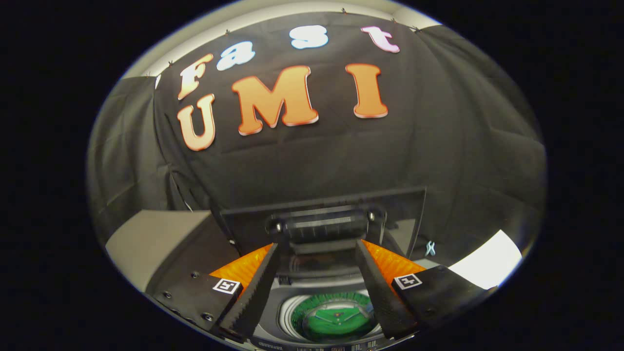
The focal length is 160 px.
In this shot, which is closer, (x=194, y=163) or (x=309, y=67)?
(x=309, y=67)

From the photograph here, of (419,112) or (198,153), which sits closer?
(419,112)

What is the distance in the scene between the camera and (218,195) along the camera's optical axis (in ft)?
2.71

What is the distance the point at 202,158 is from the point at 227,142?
233mm

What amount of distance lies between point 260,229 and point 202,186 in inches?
33.60

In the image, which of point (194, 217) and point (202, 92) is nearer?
point (194, 217)

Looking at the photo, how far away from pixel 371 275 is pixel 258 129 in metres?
0.74

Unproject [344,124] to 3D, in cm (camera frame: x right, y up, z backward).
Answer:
(12.4, 27.8, -65.5)

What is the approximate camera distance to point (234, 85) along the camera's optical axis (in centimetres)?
56.1

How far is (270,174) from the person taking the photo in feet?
2.49

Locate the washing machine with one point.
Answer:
(273, 292)

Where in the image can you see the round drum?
(292, 311)

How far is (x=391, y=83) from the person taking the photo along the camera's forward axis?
1.817 ft

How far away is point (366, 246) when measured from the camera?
13.3 cm

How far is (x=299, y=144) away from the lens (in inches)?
27.44

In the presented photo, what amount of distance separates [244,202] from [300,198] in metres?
0.34

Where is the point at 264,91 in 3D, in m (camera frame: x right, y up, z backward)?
(-0.238, 0.457, -0.588)

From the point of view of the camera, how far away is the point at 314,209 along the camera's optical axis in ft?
0.94

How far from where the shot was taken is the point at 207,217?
254mm
